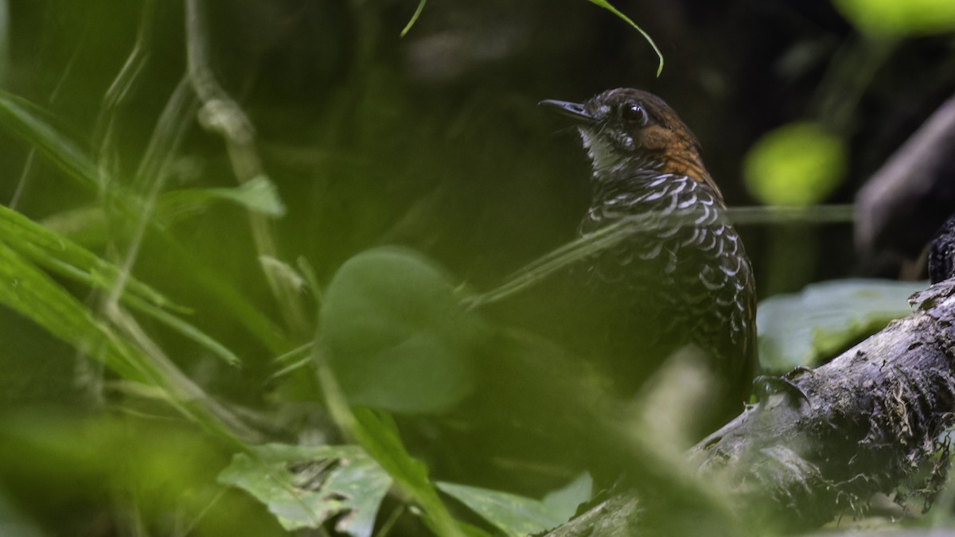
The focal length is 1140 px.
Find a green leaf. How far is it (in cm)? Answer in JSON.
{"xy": [827, 319], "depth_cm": 42.2}
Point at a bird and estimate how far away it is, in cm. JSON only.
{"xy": [660, 248], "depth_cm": 32.9}
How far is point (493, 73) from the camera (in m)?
0.521
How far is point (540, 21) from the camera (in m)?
0.478
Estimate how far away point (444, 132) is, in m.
0.559
